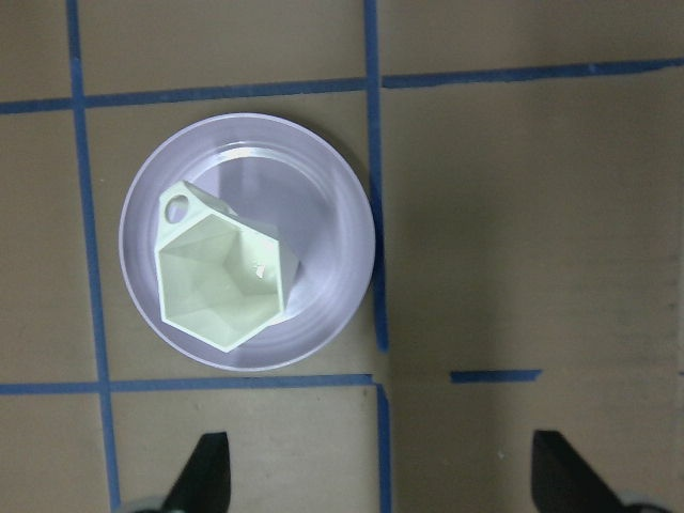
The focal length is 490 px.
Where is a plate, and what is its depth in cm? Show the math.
Pixel: (279, 175)
Opposite edges: (246, 113), (246, 370)
Apparent span = 370 − 113 = 257 px
True span ≈ 19.9 cm
Distance from the camera = focal length × true span / apparent span = 490 × 19.9 / 257 = 37.9 cm
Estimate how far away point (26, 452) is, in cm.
44.0
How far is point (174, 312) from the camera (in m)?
0.315
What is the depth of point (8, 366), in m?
0.432
